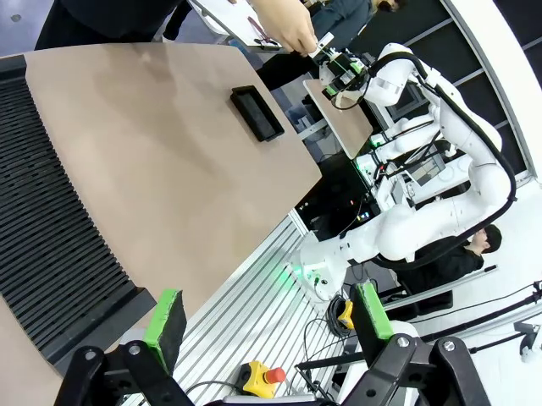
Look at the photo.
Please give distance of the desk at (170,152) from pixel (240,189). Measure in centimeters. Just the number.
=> 19.5
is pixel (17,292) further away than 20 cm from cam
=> yes
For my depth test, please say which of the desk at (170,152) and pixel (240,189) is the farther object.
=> pixel (240,189)
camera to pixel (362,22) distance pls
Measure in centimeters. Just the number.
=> 176.2
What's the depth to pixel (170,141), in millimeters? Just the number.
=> 617
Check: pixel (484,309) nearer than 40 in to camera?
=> no
